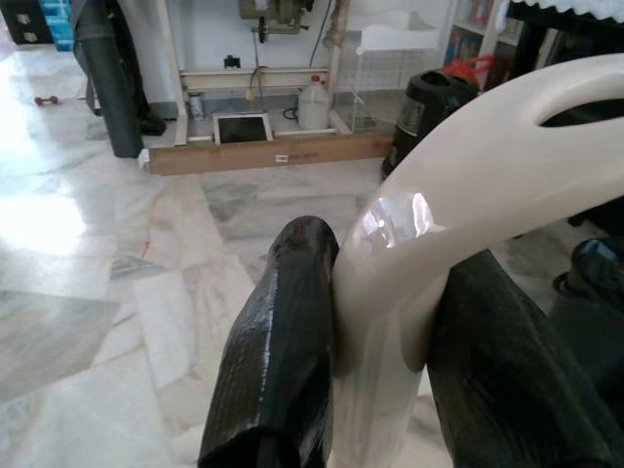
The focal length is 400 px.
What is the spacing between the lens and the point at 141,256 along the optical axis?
1187 millimetres

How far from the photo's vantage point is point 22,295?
104.8cm

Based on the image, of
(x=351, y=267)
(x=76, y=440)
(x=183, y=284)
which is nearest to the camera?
(x=351, y=267)

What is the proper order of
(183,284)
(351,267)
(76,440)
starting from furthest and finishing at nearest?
(183,284)
(76,440)
(351,267)

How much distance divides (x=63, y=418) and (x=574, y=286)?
3.662ft

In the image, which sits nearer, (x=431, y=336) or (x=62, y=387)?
(x=431, y=336)

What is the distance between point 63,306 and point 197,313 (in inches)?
13.70

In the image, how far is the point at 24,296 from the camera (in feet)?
3.428

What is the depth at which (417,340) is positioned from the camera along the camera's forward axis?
0.237ft

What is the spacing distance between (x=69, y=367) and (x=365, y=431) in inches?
39.70

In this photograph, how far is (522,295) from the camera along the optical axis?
6.5 cm

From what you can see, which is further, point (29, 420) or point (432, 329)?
point (29, 420)

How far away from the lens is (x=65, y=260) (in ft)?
3.817

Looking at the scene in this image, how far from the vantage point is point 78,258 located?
1169mm

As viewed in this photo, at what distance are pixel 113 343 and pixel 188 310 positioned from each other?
0.187 metres

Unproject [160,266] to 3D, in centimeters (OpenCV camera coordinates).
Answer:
(-44.5, 11.8, 115.9)

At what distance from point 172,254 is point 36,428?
0.535 meters

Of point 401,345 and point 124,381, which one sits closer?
point 401,345

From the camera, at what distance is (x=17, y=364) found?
0.891 meters

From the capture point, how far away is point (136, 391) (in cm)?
85.0

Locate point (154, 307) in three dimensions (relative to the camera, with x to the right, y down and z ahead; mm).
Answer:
(-413, 213, 1033)

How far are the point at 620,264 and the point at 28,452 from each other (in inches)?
48.95

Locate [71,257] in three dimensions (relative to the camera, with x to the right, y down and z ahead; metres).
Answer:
(-0.715, 0.094, 1.172)
